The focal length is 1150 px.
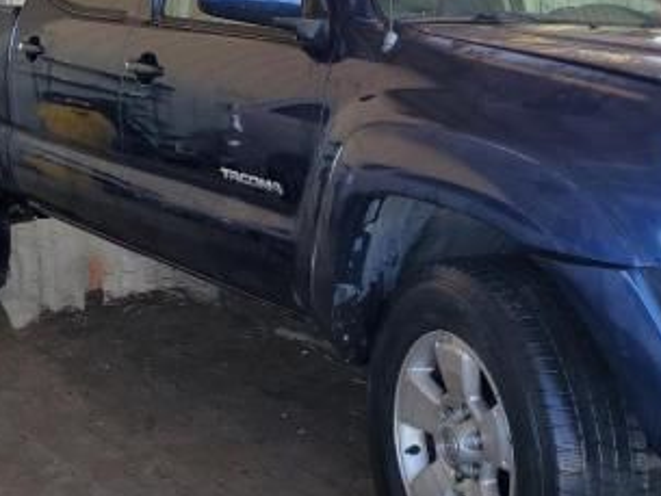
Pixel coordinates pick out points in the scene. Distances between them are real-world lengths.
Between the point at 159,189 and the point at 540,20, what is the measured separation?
1327 millimetres

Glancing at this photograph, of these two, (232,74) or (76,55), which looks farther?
(76,55)

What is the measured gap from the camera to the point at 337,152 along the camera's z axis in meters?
2.87

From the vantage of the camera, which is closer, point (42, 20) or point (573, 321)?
point (573, 321)

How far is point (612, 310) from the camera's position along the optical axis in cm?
219

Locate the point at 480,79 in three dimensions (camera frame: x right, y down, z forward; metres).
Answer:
(0.34, -0.38, 2.56)

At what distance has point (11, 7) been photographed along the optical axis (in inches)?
193

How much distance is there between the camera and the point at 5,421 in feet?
13.3

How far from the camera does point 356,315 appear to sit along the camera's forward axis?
2.95 meters

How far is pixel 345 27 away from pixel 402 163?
545mm

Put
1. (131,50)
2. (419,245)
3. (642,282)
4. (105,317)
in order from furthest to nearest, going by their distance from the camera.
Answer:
(105,317), (131,50), (419,245), (642,282)

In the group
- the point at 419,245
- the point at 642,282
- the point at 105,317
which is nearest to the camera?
the point at 642,282

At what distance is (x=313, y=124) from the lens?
3015 mm

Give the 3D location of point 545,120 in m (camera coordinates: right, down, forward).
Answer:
(0.45, -0.27, 2.36)

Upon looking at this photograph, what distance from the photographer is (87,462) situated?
3.69m

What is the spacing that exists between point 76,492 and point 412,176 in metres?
1.54

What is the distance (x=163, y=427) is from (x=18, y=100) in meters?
1.53

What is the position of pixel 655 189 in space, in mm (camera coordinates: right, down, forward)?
(623, -112, 2150)

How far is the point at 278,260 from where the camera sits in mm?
3193

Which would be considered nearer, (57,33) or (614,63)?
(614,63)

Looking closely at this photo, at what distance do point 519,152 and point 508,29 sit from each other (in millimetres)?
702

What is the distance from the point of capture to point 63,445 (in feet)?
12.6

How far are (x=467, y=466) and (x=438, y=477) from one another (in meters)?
0.11
